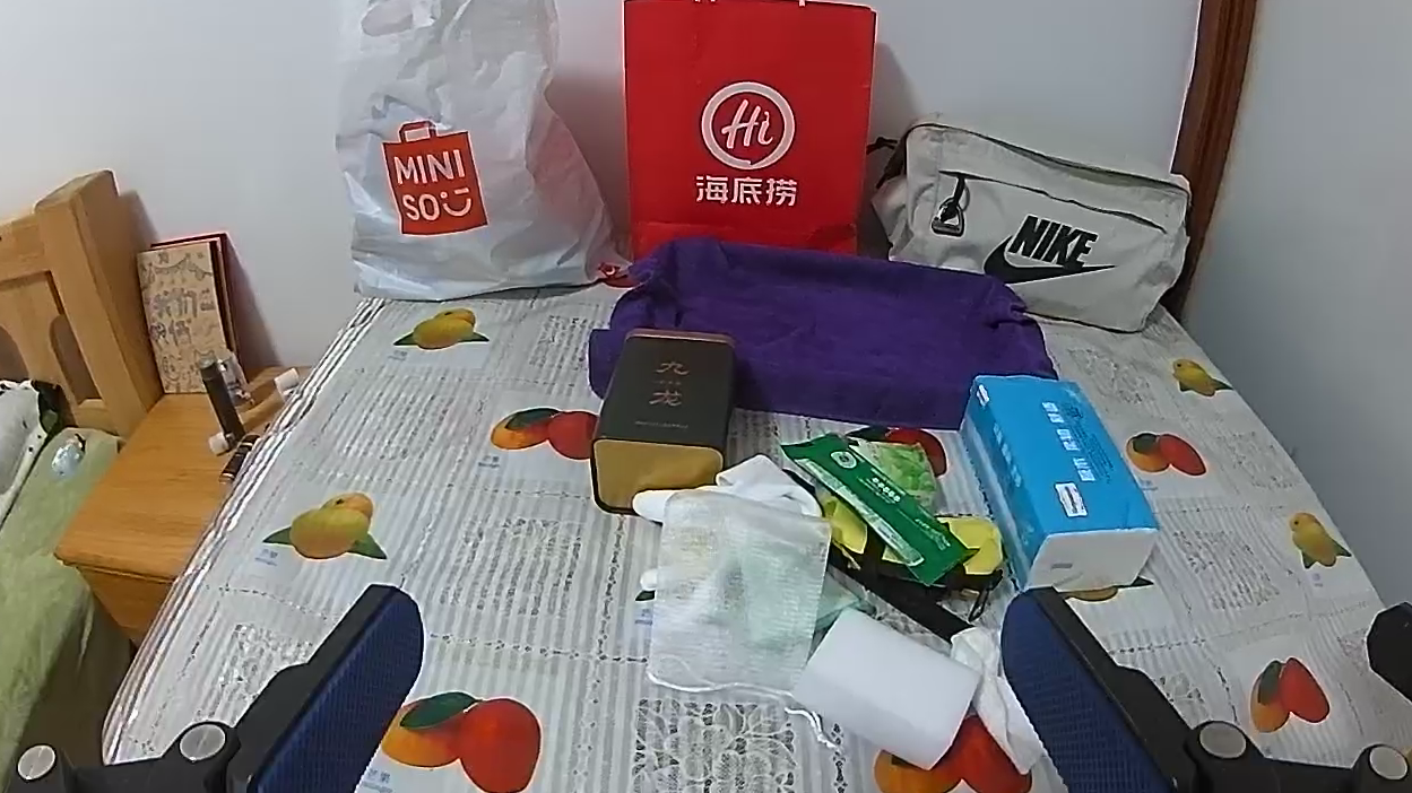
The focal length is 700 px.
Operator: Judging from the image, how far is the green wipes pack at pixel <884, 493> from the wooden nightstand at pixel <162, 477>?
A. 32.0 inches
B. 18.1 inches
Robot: A
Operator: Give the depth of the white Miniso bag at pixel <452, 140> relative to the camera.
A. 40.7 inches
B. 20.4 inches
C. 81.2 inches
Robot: B
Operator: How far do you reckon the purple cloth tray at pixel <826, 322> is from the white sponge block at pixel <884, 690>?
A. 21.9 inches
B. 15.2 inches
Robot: B
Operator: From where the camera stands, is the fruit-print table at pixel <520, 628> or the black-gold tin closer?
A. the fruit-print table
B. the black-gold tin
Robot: A
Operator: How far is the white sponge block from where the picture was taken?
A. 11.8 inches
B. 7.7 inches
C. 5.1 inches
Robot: A
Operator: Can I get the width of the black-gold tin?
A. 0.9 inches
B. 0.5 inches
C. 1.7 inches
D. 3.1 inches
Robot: D
